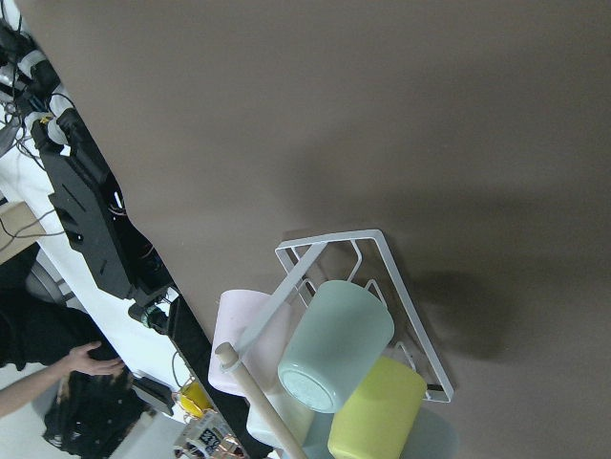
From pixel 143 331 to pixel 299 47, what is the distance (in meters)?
0.943

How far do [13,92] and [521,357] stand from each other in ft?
2.691

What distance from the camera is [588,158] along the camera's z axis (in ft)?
0.977

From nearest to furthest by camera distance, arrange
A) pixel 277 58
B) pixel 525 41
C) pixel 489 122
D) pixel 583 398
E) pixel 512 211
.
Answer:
1. pixel 525 41
2. pixel 489 122
3. pixel 512 211
4. pixel 277 58
5. pixel 583 398

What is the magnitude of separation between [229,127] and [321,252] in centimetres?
15.6

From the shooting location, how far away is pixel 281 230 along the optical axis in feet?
1.619

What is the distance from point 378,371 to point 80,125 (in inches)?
21.74

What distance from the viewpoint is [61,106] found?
723mm

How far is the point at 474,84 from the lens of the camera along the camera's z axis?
30.9cm

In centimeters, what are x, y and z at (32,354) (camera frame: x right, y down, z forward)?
(-90.4, 40.4, 146.4)

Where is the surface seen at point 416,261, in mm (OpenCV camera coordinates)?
(105, 28, 421)

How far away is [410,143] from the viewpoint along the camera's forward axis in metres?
0.357

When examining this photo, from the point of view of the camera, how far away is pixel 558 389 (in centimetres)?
42.2

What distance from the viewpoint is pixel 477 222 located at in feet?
1.200

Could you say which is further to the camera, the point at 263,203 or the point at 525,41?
the point at 263,203

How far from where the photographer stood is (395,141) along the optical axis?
14.28 inches

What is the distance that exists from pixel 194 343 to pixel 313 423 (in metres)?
0.354

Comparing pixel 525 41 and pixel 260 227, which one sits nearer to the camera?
pixel 525 41

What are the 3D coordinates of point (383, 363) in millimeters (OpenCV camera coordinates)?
(66, 113, 382)

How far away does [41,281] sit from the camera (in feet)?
4.789

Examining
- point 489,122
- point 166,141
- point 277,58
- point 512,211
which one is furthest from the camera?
point 166,141

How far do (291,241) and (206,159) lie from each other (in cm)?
13.0

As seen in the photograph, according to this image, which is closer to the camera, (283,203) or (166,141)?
(283,203)
